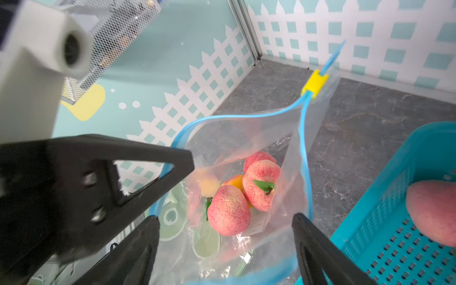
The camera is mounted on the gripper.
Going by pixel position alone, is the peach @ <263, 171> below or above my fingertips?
Above

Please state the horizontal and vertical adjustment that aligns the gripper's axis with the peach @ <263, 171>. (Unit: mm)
Right by 65 mm, down by 80 mm

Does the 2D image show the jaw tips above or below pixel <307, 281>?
Above

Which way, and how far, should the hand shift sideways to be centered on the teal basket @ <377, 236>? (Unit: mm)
Right by 234 mm

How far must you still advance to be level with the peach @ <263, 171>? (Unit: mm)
About 156 mm

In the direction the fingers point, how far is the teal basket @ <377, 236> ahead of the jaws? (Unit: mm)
About 95 mm

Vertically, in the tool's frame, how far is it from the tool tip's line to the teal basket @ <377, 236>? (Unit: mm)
Down by 148 mm

